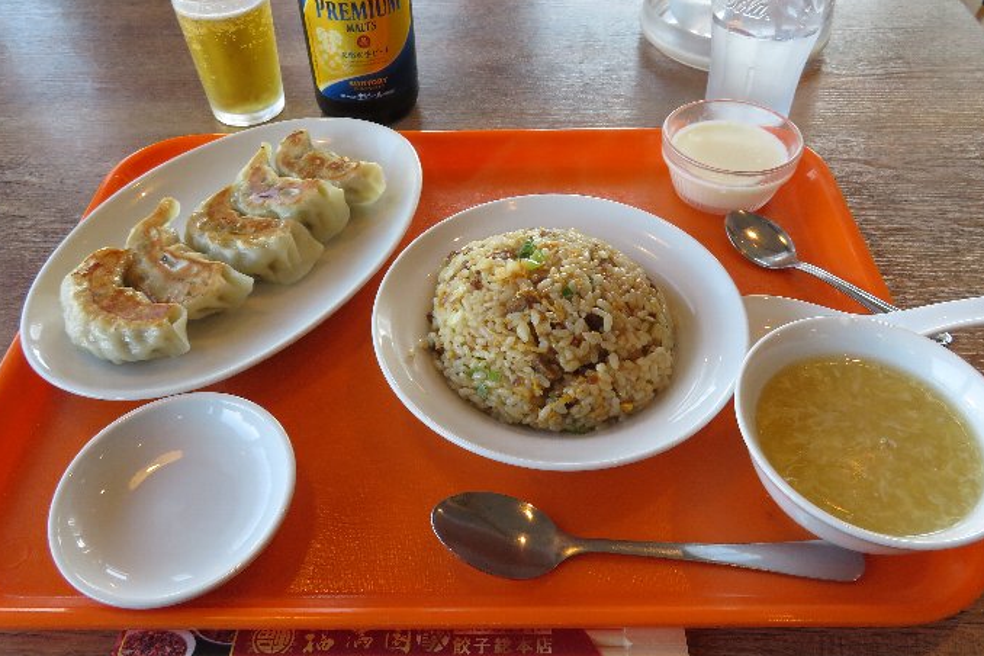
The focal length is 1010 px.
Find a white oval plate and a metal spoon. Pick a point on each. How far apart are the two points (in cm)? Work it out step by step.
White oval plate: pixel (264, 304), depth ≈ 47.7 cm
Metal spoon: pixel (547, 544), depth ≈ 38.5 cm
Difference across the image ≈ 15.7 cm
Depth difference = 47.7 - 38.5 = 9.2 cm
Total distance = √(difference across the image² + depth difference²) = √(15.7² + 9.2²) = 18.2 cm
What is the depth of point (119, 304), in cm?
44.0
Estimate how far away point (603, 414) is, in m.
0.419
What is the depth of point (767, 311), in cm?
46.2
